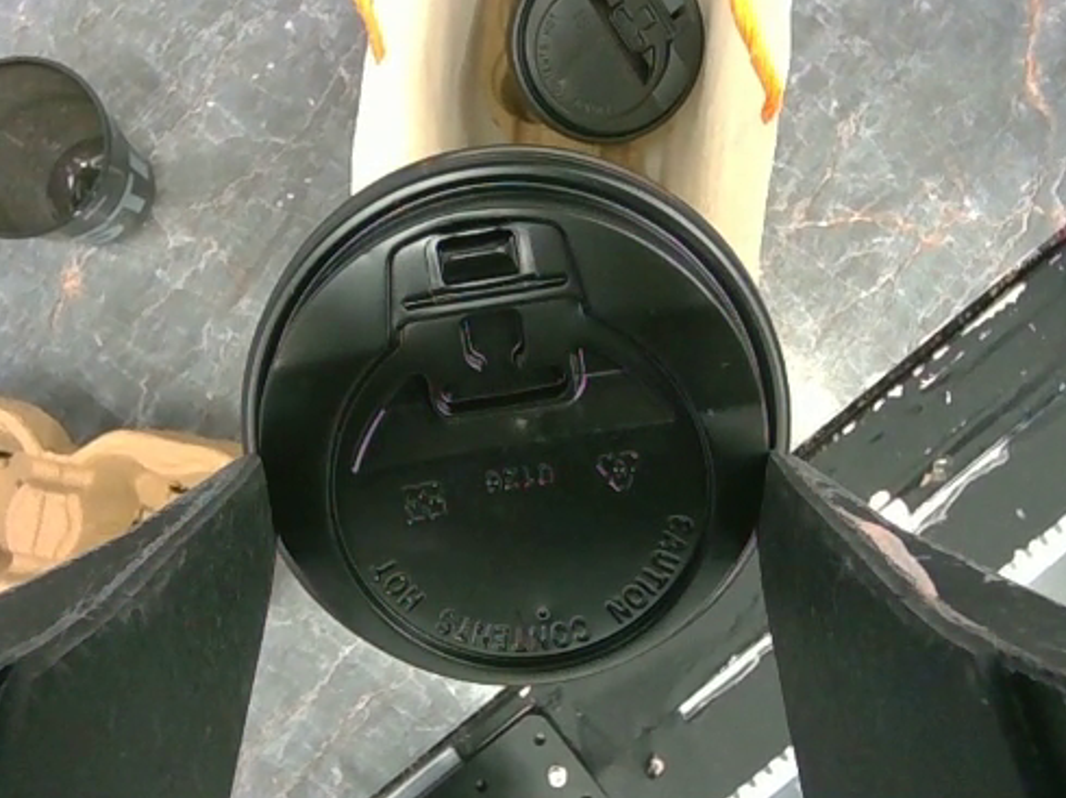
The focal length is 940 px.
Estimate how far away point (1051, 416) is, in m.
0.518
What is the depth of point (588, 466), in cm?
14.4
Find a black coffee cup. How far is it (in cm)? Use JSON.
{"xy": [42, 172], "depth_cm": 52.1}
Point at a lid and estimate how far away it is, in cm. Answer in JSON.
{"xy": [516, 390], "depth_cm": 14.2}
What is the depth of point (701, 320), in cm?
13.9
